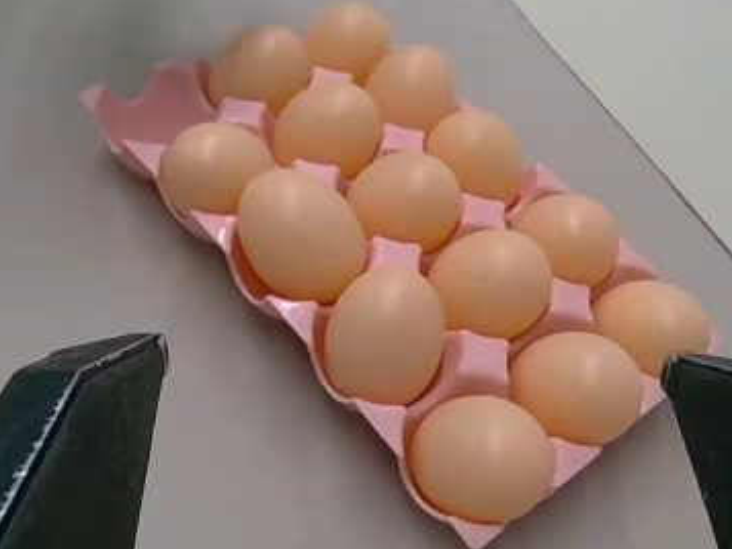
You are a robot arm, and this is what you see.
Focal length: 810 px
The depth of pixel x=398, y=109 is 34.2 centimetres.
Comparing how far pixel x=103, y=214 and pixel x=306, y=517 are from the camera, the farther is pixel x=103, y=214.
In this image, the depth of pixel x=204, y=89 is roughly 34.8 centimetres.
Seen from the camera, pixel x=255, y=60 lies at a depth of 33.8 centimetres.
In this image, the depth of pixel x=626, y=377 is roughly 26.0 centimetres.
